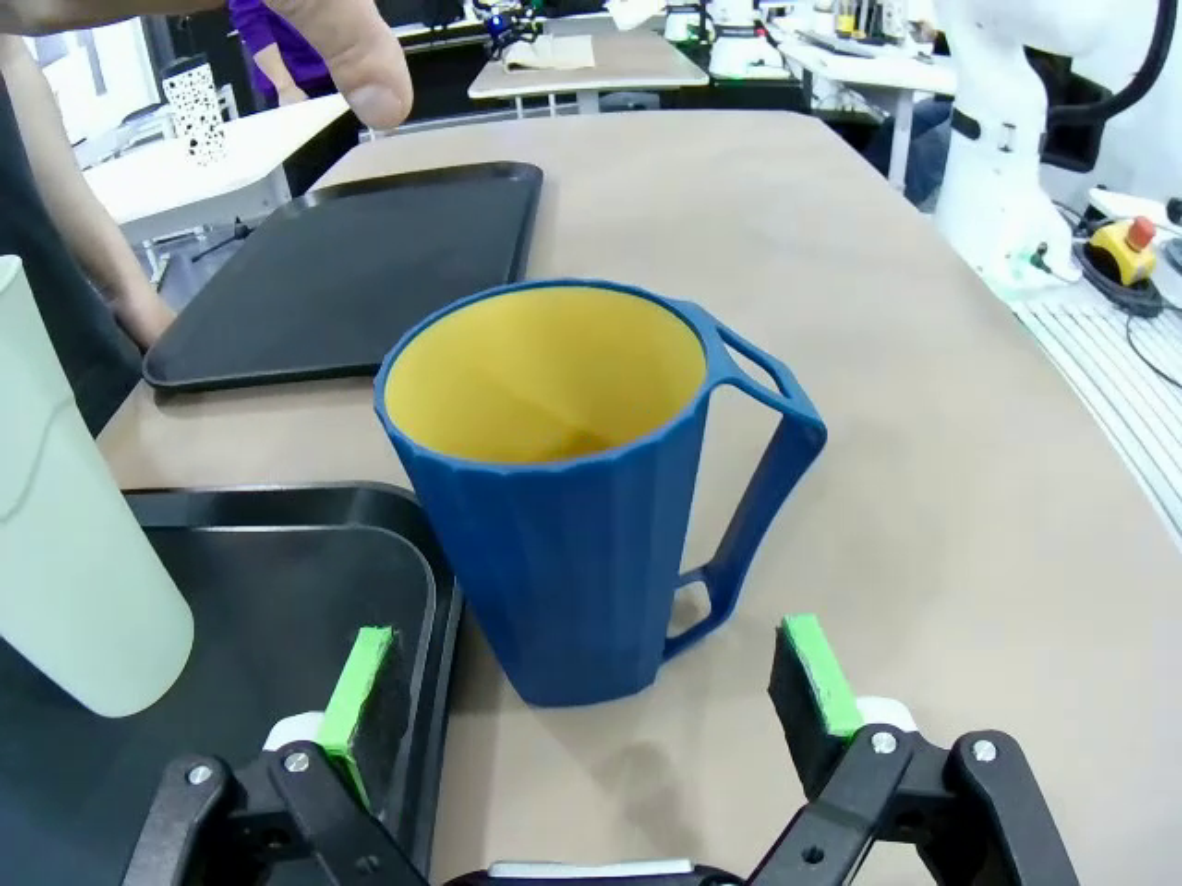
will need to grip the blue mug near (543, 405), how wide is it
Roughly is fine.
4 in.

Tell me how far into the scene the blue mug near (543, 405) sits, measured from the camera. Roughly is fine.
8 in.

